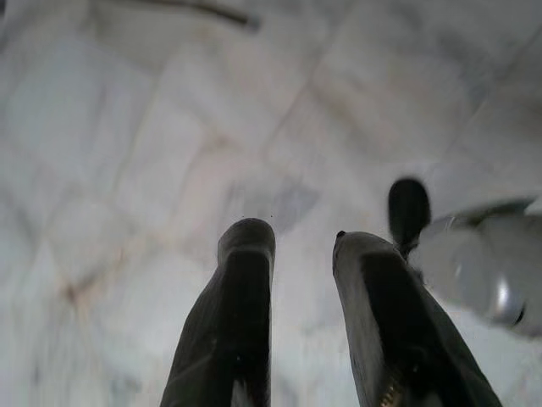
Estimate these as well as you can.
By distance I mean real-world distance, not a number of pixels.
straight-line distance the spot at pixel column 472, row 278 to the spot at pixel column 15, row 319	100.8 cm
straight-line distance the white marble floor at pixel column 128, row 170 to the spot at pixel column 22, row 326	48.0 cm
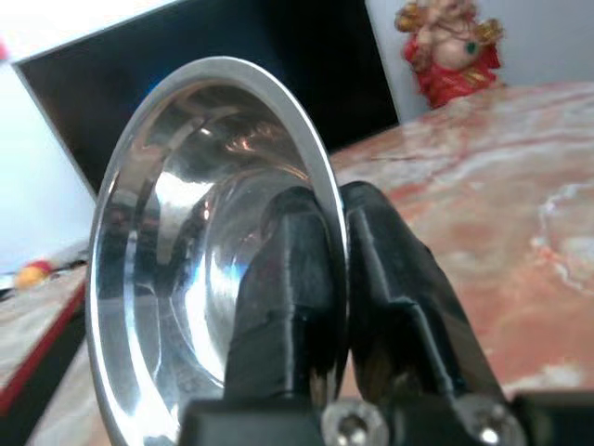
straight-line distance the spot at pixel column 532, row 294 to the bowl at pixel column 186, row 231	26.8 cm
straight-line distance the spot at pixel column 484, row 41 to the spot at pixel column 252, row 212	130.4 cm
